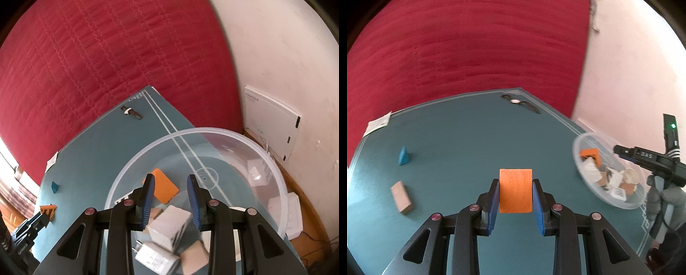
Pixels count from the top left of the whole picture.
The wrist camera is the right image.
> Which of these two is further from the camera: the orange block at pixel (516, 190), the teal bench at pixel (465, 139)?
the teal bench
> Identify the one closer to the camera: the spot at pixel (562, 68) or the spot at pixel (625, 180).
the spot at pixel (625, 180)
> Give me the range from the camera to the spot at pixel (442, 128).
30.6 cm
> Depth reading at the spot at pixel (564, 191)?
21.2 cm
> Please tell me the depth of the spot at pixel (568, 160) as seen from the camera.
27.1 cm
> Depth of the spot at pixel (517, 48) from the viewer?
47.4 cm
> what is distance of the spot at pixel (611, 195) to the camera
18.5 cm
